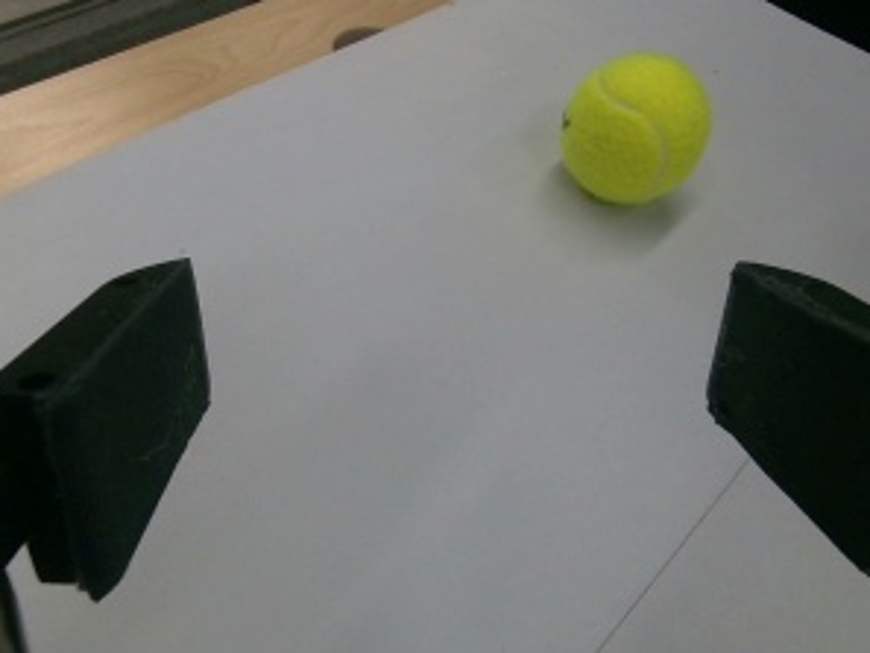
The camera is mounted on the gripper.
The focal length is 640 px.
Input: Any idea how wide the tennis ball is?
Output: Roughly 63 millimeters
